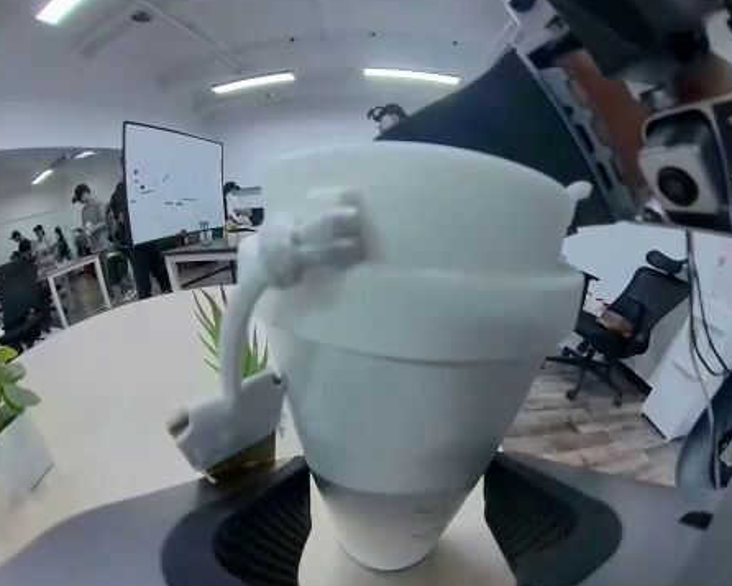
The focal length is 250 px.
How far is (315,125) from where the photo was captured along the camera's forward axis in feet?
13.915

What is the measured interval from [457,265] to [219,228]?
2953mm

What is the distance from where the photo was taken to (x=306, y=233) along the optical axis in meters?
0.034

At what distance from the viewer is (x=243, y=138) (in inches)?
169.67

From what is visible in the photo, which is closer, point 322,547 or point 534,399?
point 322,547

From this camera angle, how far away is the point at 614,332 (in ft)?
3.507

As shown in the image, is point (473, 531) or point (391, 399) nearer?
point (391, 399)

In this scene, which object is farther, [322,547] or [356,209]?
[322,547]

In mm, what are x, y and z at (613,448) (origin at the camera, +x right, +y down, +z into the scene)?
(1351, 807, 785)

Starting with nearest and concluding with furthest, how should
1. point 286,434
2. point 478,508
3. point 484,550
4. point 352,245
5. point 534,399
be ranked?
point 352,245, point 484,550, point 478,508, point 286,434, point 534,399

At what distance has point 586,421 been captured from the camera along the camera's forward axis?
1.009 meters

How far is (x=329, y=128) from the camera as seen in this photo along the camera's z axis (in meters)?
4.267

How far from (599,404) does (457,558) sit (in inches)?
74.78

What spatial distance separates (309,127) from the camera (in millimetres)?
4250

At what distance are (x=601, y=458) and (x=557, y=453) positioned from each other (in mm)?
280

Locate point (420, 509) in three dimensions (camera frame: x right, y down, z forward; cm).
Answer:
(1.4, 6.2, 5.3)

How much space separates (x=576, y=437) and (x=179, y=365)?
168.5 cm

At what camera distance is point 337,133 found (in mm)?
4310

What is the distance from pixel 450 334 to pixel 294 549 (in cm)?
8.9

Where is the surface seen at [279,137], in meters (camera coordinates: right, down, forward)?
(-1.621, -2.912, 4.315)

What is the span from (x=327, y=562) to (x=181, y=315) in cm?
58.2

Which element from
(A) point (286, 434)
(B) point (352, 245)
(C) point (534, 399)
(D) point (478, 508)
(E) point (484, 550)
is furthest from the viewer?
(C) point (534, 399)

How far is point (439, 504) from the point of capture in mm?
54
